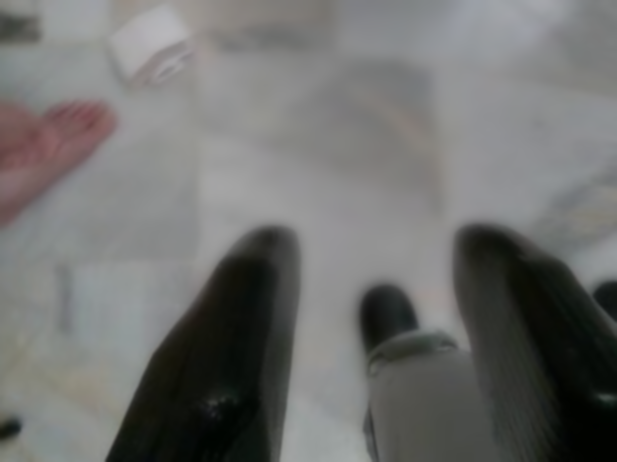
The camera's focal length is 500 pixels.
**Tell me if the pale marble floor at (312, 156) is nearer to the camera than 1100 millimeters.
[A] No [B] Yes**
B

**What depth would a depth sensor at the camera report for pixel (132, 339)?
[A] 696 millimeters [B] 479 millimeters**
A

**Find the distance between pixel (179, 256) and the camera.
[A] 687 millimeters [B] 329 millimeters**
A

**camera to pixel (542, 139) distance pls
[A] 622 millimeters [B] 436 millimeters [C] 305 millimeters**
A

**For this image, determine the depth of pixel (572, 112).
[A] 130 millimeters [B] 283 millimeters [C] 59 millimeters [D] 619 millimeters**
D

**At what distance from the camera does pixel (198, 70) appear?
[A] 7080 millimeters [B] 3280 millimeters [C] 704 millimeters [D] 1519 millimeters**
C

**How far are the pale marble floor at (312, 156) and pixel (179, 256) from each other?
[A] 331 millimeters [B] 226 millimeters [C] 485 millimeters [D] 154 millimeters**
B

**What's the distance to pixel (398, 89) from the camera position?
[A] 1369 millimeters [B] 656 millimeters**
B

